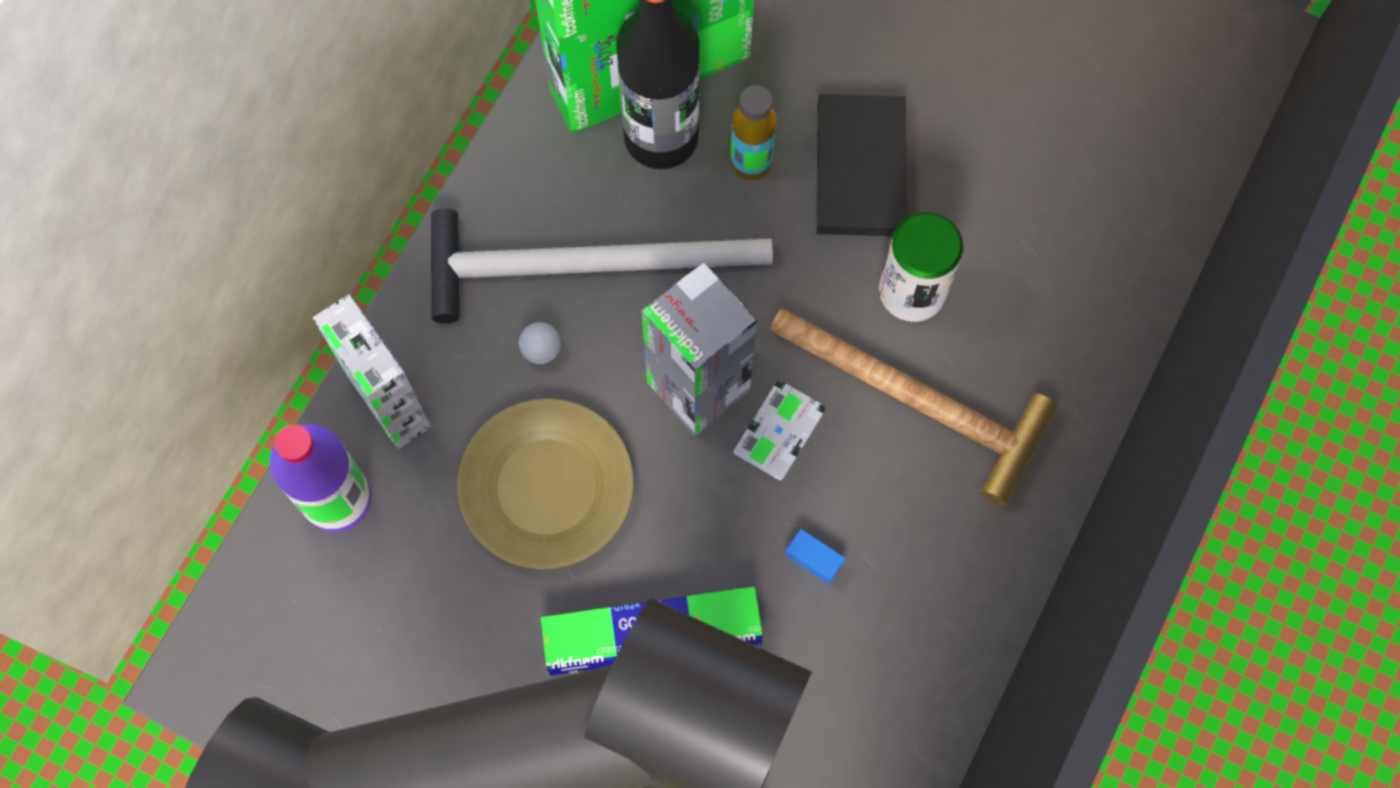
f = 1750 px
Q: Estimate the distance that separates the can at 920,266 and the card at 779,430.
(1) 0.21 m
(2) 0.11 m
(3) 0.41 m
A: 1
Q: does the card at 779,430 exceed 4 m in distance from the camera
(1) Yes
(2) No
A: 2
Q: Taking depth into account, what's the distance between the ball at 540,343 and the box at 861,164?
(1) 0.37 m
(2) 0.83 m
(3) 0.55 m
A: 1
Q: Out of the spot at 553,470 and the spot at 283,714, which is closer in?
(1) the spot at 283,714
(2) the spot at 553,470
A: 1
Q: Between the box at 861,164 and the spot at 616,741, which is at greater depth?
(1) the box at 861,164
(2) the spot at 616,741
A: 1
